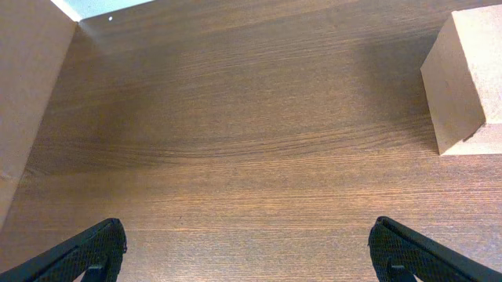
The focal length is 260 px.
Depth aside, aligning with the cardboard at (x=460, y=67) needs a move of 21.5 cm right and 2.7 cm up.
Counting only the direction the gripper points, the cardboard at (x=460, y=67) is ahead of the jaw tips by 19.6 cm.
